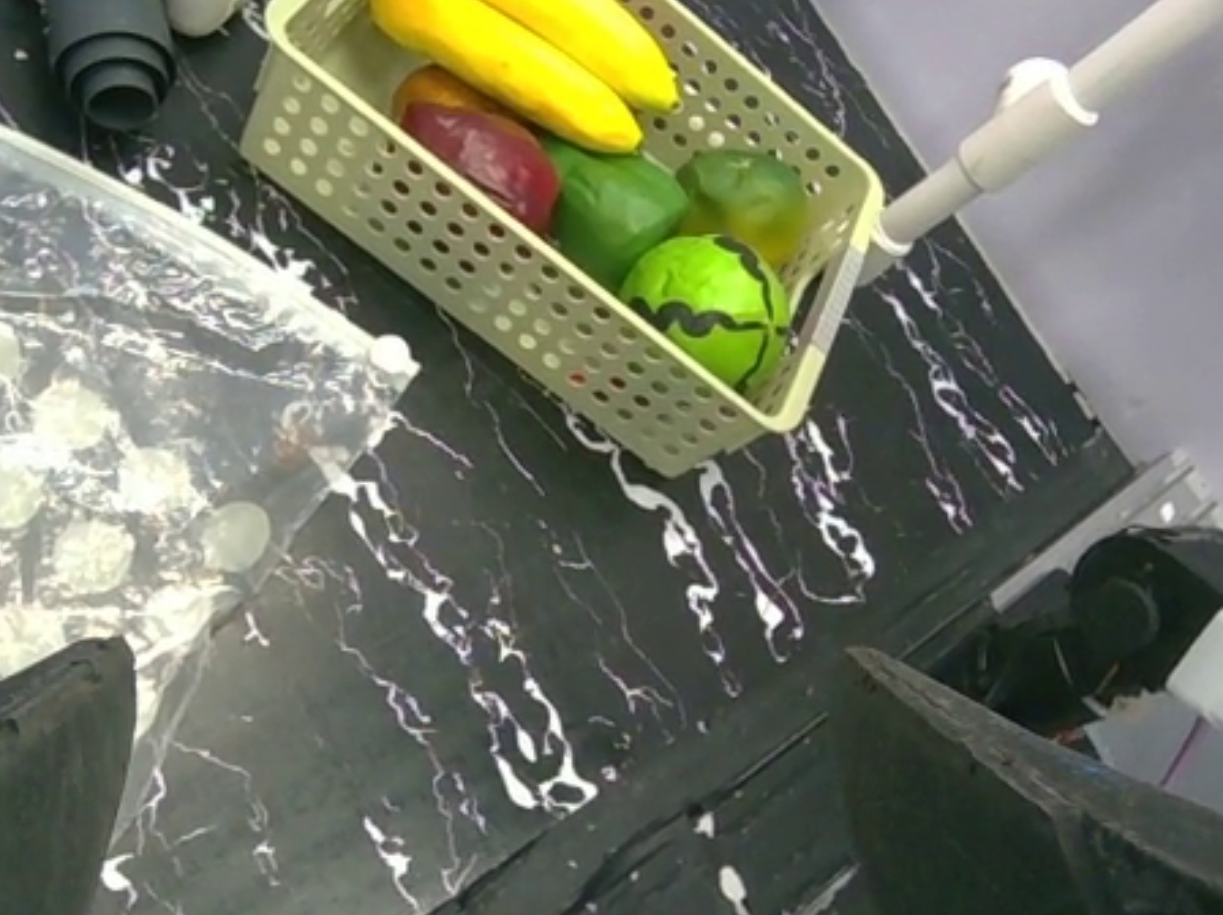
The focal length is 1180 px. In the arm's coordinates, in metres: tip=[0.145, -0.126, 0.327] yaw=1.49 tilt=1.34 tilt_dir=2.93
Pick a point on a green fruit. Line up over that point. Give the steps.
Green fruit: at (704, 290)
Spot straight below the gripper: (54, 909)
Error right in the picture ≈ 0.222 m
Error up in the picture ≈ 0.266 m
Picture right, in the arm's axes = (cos(yaw), sin(yaw)) = (cos(1.49), sin(1.49)) = (0.081, 0.997)
Picture up, in the arm's axes = (-sin(yaw), cos(yaw)) = (-0.997, 0.081)
Move = error right · picture right + error up · picture up = 0.222 · (0.081, 0.997) + 0.266 · (-0.997, 0.081) = (-0.247, 0.243) m
Goal = tip + move = (0.145, -0.126) + (-0.247, 0.243) = (-0.102, 0.117) m
Distance to move = √((-0.247)² + 0.243²) = 0.346 m
Lined up to begin with (within 0.02 m)? 0.346 ≥ 0.02, so no
